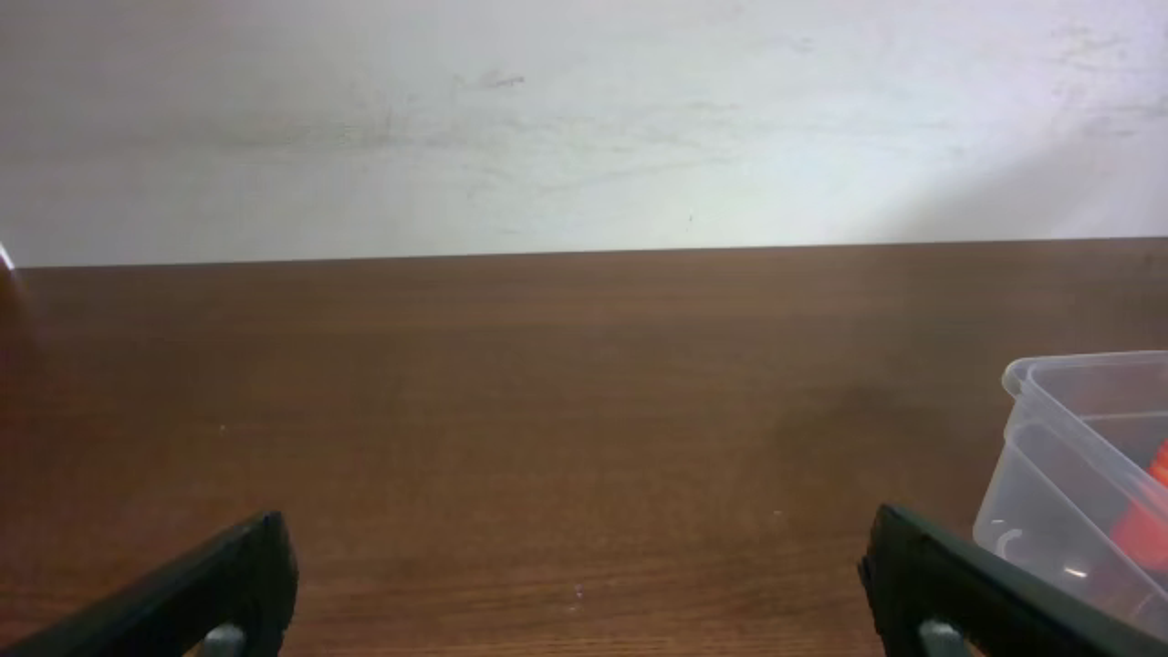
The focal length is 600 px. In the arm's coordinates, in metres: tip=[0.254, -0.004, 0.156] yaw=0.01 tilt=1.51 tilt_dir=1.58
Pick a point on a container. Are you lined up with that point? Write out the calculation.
Container: pixel (1072, 486)
Going straight down, the gripper lands: below the picture
Offset right in the picture: about 0.195 m
Offset up in the picture: about 0.109 m
Picture right, in the arm's axes = (cos(yaw), sin(yaw)) = (cos(0.01), sin(0.01)) = (1.000, 0.010)
Picture up, in the arm's axes = (-sin(yaw), cos(yaw)) = (-0.010, 1.000)
Move = offset right * picture right + offset up * picture up = 0.195 * (1.000, 0.010) + 0.109 * (-0.010, 1.000) = (0.194, 0.111) m
New position = tip + move = (0.254, -0.004) + (0.194, 0.111) = (0.448, 0.107) m
Distance to move = sqrt(0.194^2 + 0.111^2) = 0.224 m
Lined up (within 0.02 m)? 0.224 >= 0.02, so no
